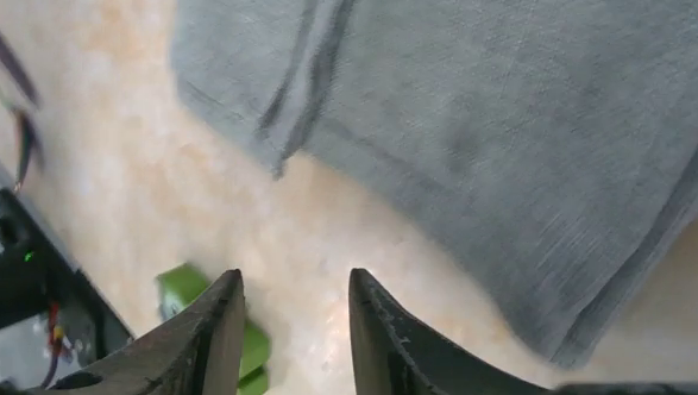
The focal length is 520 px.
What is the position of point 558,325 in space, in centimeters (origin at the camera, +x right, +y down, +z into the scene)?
(5.1, 3.1, 12.9)

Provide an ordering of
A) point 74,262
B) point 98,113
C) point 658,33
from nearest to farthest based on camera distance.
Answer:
point 658,33, point 98,113, point 74,262

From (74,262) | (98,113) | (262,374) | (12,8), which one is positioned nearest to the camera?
(262,374)

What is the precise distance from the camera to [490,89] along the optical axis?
135 millimetres

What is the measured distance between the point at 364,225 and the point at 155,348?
0.100 m

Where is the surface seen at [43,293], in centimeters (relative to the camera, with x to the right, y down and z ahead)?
(-25.9, 8.1, 41.4)

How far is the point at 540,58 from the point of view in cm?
12.5

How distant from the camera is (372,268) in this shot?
18.0cm

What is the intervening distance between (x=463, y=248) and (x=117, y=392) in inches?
4.38

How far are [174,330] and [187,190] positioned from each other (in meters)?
0.162

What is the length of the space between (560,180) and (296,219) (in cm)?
10.1

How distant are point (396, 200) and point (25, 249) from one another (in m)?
0.389

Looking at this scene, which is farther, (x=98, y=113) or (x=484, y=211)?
(x=98, y=113)

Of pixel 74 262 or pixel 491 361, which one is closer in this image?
pixel 491 361

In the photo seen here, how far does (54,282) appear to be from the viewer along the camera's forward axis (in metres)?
0.410

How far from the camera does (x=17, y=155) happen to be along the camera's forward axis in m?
0.408

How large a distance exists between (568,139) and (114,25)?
0.221 m

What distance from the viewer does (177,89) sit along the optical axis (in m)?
0.225

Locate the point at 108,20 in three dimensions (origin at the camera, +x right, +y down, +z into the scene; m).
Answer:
(-0.121, -0.089, 0.251)

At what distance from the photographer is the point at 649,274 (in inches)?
4.66

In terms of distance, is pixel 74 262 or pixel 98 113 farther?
pixel 74 262

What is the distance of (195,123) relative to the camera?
22.6 cm

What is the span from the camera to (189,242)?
260 mm
